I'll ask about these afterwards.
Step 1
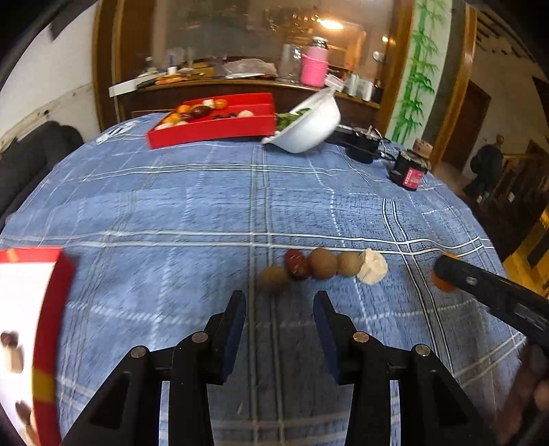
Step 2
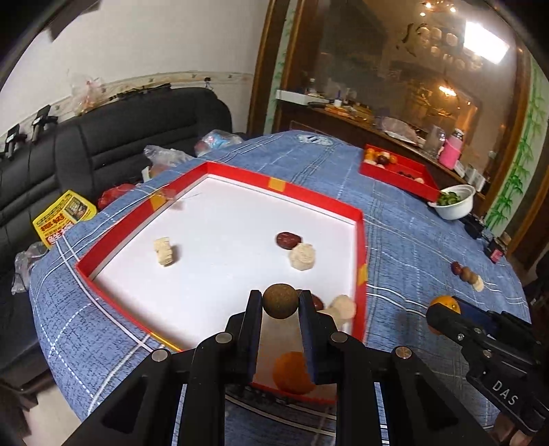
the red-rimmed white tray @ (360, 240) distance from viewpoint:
25 cm
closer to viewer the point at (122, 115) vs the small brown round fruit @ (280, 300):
the small brown round fruit @ (280, 300)
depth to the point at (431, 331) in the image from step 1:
14 cm
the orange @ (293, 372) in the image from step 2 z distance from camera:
12 cm
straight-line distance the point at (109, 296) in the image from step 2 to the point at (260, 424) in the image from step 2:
17 cm
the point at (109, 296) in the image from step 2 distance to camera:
15 cm
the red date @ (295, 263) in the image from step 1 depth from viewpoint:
16 cm
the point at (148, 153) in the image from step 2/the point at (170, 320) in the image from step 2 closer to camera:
the point at (170, 320) in the image from step 2
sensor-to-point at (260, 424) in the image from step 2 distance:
11 cm
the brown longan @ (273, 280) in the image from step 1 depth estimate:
15 cm
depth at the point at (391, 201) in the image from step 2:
42 cm
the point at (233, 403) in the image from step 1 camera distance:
10 cm
